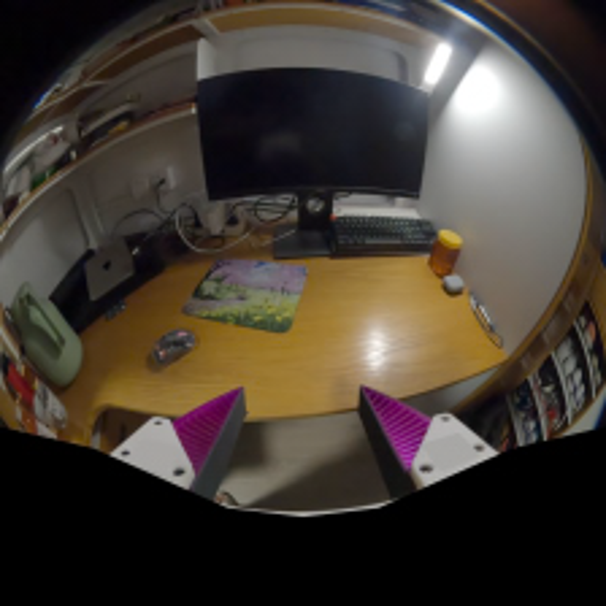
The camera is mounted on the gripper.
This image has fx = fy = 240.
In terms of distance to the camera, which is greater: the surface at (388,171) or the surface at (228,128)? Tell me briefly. Farther: the surface at (388,171)
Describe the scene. A wooden desk sits in a nook with shelves on the left and a bright light at the upper right. On it are a large black monitor, a keyboard, a colourful flowery mat, a mouse, an orange jar and some tangled cables. Two gripper fingers with purple ridged inner faces reach in from the bottom of the view.
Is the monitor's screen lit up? No, it's dark.
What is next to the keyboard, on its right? An orange jar with a yellow lid.
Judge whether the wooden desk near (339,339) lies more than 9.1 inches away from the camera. Yes.
